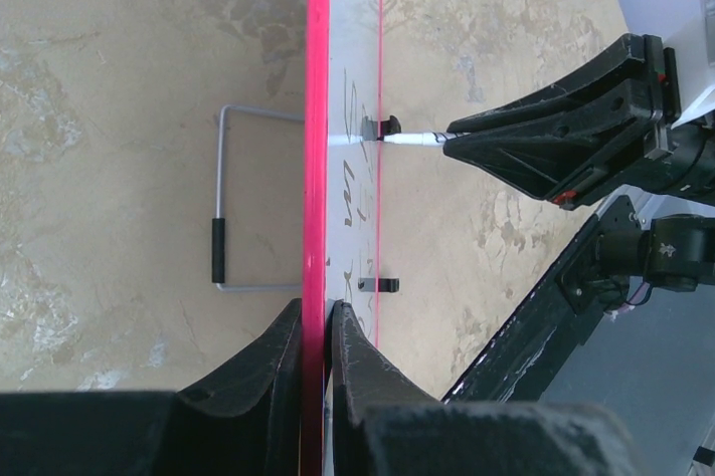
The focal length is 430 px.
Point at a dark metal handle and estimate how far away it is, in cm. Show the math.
Pixel: (216, 220)
Opposite edges: (218, 218), (218, 282)
Size in the image = 282 - 218 = 64 px
True size ≈ 5.3 cm
Distance = focal length * true size / size in the image = 430 * 5.3 / 64 = 35.6 cm
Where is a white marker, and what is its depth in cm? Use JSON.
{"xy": [432, 139], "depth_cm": 31.4}
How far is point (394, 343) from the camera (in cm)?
44.8
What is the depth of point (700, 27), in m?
0.206
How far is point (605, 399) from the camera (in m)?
0.628
